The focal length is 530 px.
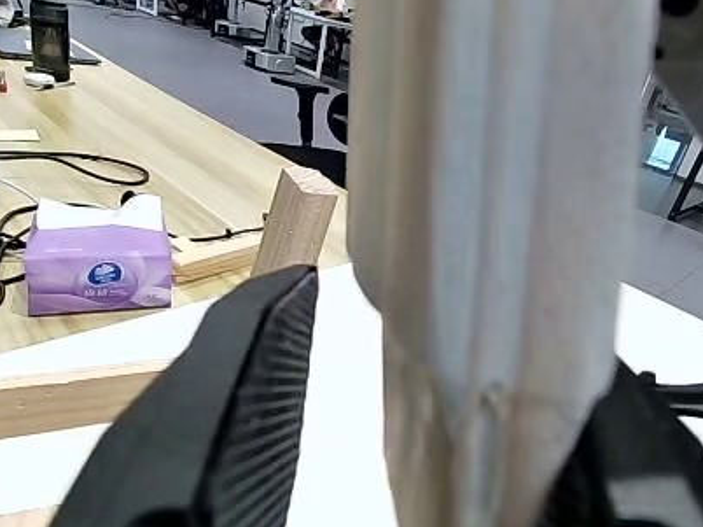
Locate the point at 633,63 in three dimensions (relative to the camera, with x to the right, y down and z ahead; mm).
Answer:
(30, -21, 53)

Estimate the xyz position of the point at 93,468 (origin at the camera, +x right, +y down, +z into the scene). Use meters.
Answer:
(-0.026, 0.021, 0.056)

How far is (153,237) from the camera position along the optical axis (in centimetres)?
57.1

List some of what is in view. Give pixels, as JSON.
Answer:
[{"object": "upright leg", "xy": [509, 182]}]

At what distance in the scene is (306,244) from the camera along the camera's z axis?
0.245m

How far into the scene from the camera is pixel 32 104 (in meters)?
1.148

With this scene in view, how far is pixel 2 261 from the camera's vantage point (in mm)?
594

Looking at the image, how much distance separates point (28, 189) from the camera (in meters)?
0.757

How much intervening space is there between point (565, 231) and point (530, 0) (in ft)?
0.078

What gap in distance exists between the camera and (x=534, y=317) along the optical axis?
0.191 ft

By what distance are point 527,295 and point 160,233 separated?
0.569 m

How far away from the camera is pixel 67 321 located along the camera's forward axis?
52.9cm

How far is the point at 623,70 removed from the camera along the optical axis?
53 mm
